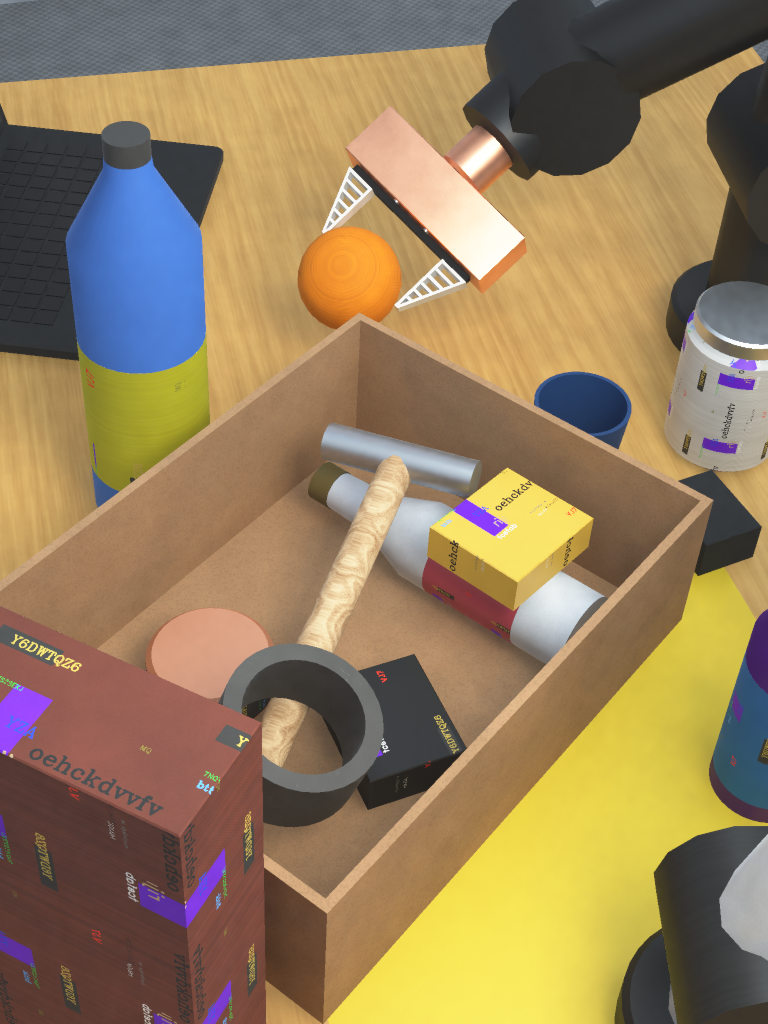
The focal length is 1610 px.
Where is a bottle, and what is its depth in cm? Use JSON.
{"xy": [137, 314], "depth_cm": 103.6}
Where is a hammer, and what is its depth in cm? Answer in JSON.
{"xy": [362, 545], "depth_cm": 106.9}
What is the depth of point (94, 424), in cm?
112.5
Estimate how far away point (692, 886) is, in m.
0.849
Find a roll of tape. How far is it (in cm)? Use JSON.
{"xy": [330, 698], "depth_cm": 99.3}
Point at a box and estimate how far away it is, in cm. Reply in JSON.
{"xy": [509, 538], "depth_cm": 106.7}
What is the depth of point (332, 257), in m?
1.234
